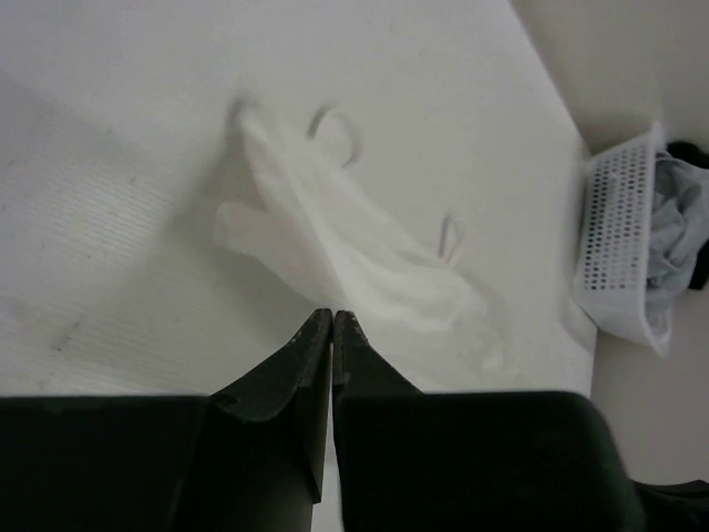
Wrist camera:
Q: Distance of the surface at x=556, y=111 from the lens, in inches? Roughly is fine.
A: 26
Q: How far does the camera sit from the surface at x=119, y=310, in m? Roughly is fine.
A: 0.22
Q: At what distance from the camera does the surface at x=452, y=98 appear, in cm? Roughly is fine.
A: 45
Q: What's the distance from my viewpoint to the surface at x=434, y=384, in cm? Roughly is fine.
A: 43
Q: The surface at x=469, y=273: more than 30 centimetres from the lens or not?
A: yep
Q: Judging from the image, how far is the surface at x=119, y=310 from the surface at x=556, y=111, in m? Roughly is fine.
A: 0.68
